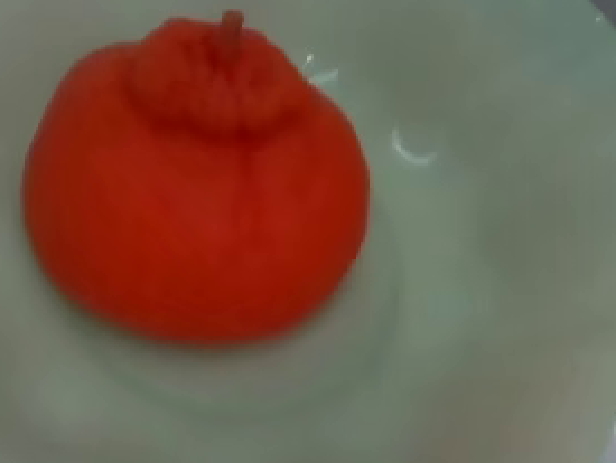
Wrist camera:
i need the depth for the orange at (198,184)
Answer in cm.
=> About 31.9 cm from the camera.
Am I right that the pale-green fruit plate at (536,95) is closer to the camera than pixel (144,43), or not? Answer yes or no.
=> No
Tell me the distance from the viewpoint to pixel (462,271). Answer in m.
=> 0.372 m or so.
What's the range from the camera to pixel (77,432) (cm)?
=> 33.4 cm or so.
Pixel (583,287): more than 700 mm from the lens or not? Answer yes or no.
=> No
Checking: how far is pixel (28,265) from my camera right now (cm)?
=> 35.4 cm.
